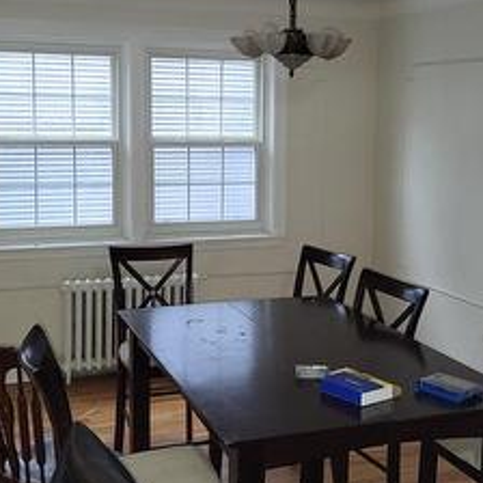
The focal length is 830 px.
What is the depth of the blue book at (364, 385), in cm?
235.5
